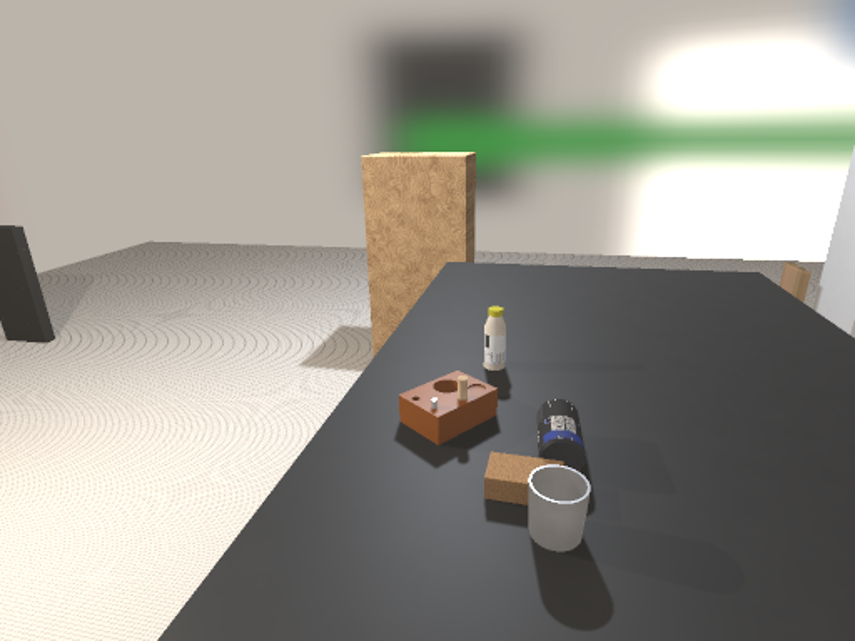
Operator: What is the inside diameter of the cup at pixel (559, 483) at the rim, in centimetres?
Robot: 6.6
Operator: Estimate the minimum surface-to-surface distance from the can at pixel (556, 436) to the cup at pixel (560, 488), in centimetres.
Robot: 7.3
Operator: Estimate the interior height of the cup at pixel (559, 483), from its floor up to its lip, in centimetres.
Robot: 7.0
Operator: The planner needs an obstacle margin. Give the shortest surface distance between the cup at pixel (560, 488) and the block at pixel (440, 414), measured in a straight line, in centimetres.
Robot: 20.4
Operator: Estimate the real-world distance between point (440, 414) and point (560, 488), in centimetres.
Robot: 22.7
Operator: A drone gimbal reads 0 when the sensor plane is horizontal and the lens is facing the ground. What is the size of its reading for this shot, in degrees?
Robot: 70
